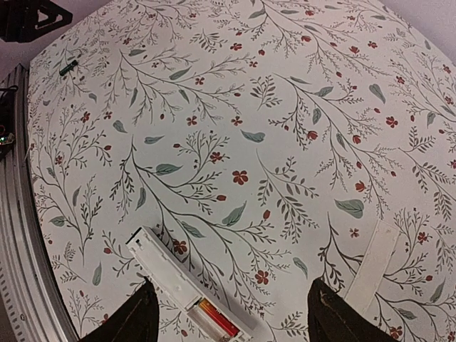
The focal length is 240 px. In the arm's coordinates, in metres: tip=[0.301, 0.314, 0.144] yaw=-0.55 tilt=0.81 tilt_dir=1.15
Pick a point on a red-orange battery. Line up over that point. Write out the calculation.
Red-orange battery: at (206, 306)
Where the gripper would land: (251, 273)
Gap right in the picture: about -0.039 m
Gap up in the picture: about -0.030 m
Picture right, in the arm's axes = (cos(yaw), sin(yaw)) = (cos(-0.55), sin(-0.55)) = (0.853, -0.523)
Picture up, in the arm's axes = (-sin(yaw), cos(yaw)) = (0.523, 0.853)
Move = gap right * picture right + gap up * picture up = -0.039 * (0.853, -0.523) + (-0.030) * (0.523, 0.853) = (-0.049, -0.005) m
Goal = tip + move = (0.301, 0.314) + (-0.049, -0.005) = (0.252, 0.309) m
Length of the move = sqrt((-0.049)^2 + (-0.005)^2) = 0.049 m
Already lined up (within 0.02 m)? 0.049 >= 0.02, so no
